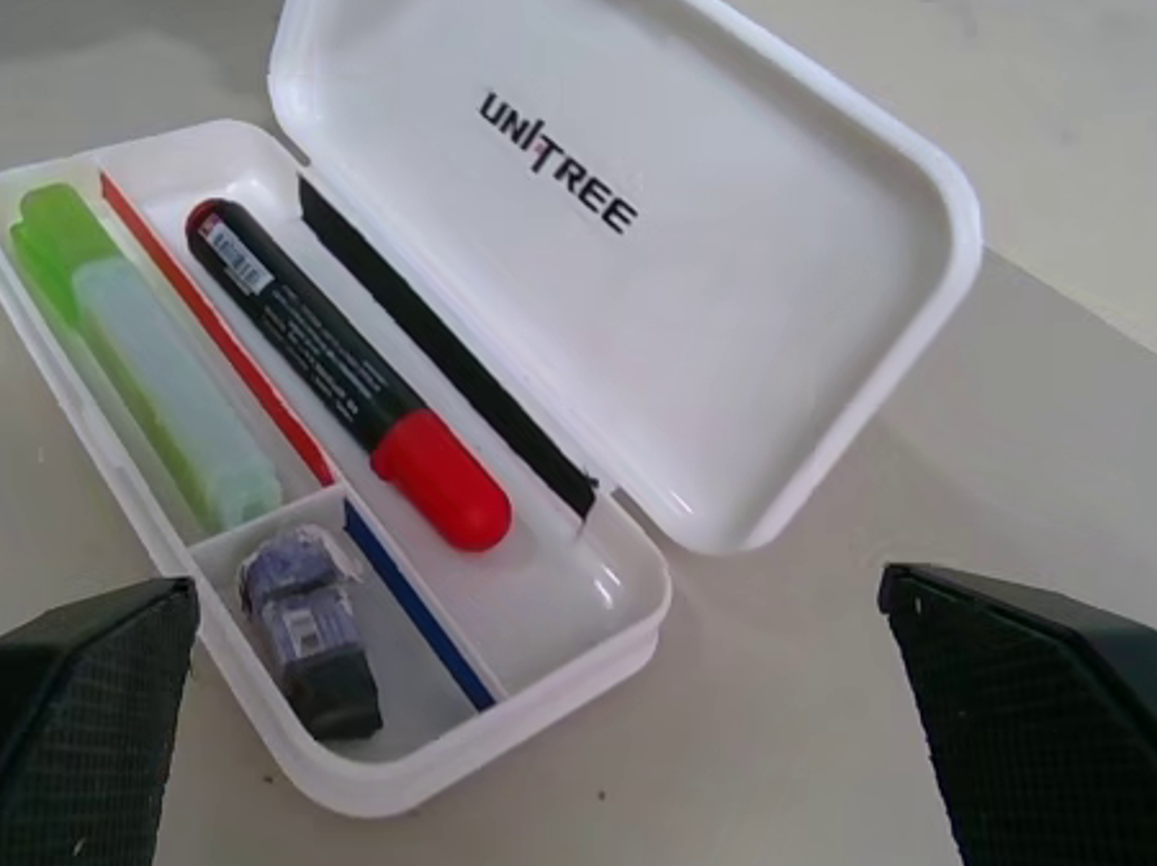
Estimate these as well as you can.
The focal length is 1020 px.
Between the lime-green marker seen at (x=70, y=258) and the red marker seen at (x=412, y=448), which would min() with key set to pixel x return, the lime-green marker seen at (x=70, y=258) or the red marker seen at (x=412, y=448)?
the lime-green marker
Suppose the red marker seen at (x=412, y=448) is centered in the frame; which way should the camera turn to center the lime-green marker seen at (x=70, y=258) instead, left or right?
left
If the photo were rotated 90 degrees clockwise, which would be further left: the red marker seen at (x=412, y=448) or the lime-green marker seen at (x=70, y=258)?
the red marker
